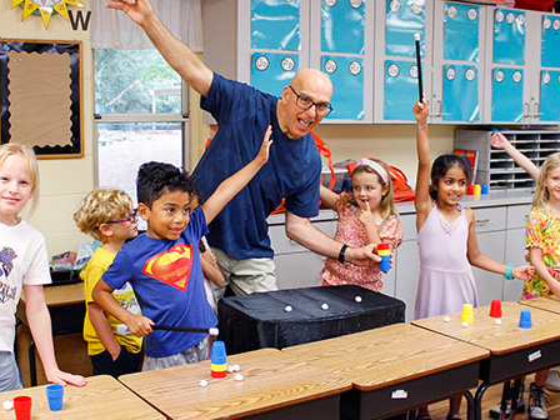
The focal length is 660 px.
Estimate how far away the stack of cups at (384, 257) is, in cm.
271.5
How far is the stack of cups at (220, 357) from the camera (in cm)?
183.1
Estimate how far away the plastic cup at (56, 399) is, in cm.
162.9
